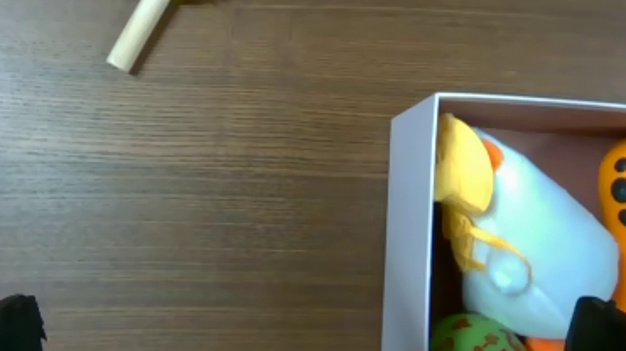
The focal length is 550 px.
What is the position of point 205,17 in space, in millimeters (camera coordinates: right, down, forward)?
(-68, -100, 339)

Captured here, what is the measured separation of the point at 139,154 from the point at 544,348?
0.257 m

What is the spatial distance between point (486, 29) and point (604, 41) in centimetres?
8.1

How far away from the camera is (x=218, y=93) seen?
33.7 centimetres

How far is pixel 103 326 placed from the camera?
32.5 centimetres

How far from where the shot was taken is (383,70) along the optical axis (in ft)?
1.134

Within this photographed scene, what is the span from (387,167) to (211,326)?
14.2 cm

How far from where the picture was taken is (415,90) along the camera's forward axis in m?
0.347

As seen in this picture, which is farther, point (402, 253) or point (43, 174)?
point (43, 174)

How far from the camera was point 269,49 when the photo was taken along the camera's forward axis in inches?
13.42

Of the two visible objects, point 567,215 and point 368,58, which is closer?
point 567,215

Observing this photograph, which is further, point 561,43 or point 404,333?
point 561,43

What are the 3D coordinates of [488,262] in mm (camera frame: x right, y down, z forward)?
(89, 44, 284)

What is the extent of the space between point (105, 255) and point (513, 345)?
0.761 ft

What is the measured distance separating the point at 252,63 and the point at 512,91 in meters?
0.168

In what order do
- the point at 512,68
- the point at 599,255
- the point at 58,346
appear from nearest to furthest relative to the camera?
1. the point at 599,255
2. the point at 58,346
3. the point at 512,68

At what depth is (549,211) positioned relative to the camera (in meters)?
0.281

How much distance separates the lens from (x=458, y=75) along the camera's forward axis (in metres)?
0.349

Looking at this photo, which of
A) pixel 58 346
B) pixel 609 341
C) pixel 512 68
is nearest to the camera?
pixel 609 341

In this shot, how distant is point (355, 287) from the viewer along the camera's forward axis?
337 millimetres

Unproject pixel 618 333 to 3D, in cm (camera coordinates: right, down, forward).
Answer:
(4.5, 2.3, 8.3)

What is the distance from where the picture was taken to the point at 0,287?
12.68 inches

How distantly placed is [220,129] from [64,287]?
0.130 metres
